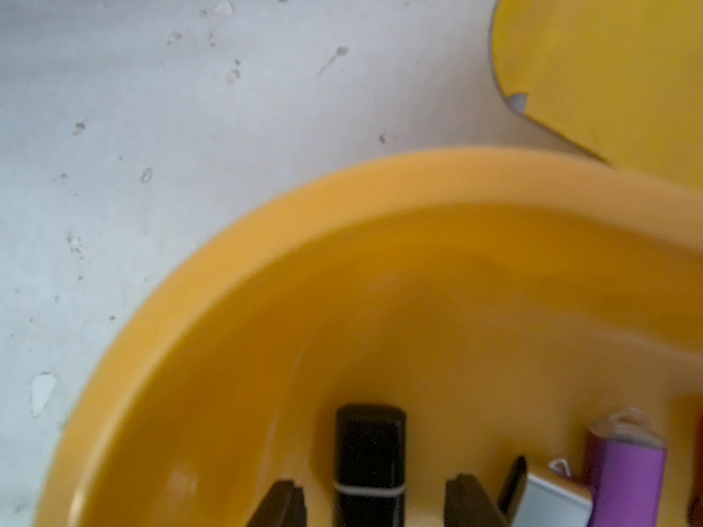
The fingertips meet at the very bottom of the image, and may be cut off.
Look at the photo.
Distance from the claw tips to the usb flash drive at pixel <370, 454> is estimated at 1 cm.
